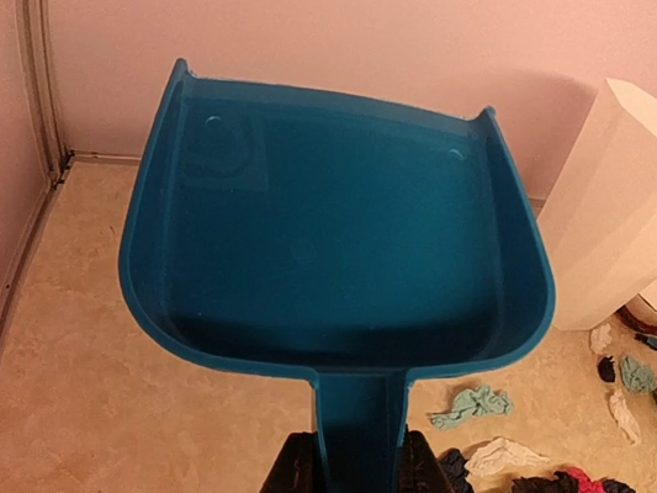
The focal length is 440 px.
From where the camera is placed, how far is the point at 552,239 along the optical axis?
481 mm

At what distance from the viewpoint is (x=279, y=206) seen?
0.13 metres

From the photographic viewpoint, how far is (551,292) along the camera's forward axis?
4.37 inches

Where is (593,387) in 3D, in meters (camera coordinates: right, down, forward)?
(0.338, 0.185, 0.469)

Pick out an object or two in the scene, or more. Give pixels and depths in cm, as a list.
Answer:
- blue dustpan [335, 247]: 12.6 cm

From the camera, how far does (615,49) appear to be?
503 millimetres

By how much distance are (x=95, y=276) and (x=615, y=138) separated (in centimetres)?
56.2

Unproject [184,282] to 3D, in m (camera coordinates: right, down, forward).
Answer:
(-0.039, 0.010, 0.114)

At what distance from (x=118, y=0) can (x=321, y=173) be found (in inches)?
17.53

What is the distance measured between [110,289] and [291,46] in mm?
346

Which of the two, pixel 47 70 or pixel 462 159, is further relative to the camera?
pixel 47 70

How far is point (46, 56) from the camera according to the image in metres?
0.43

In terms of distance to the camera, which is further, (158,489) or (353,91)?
(353,91)

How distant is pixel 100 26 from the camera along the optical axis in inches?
16.80

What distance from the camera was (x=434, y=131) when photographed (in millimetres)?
154

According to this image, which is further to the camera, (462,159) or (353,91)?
(353,91)

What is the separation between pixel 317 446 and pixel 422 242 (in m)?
0.07

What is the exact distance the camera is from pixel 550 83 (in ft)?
1.79
